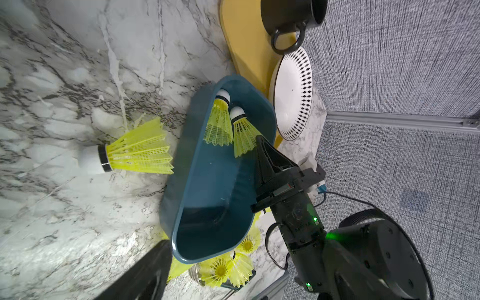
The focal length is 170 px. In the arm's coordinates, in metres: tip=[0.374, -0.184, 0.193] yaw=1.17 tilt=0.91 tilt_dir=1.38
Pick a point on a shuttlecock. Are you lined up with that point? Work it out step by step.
Shuttlecock: at (137, 152)
Spot straight below the gripper: (129, 169)
Offset right in the picture ≈ 0.000 m
Offset up in the picture ≈ 0.028 m
Picture right, in the arm's axes = (cos(yaw), sin(yaw)) = (cos(1.17), sin(1.17)) = (0.390, 0.921)
Picture up, in the arm's axes = (-sin(yaw), cos(yaw)) = (-0.921, 0.390)
Move = offset right × picture right + offset up × picture up = 0.000 × (0.390, 0.921) + 0.028 × (-0.921, 0.390) = (-0.026, 0.011) m
New position = tip + move = (0.374, -0.184) + (-0.026, 0.011) = (0.348, -0.173) m
Length of the move = √((-0.026)² + 0.011²) = 0.028 m
Lined up (within 0.02 m)? 0.028 ≥ 0.02, so no
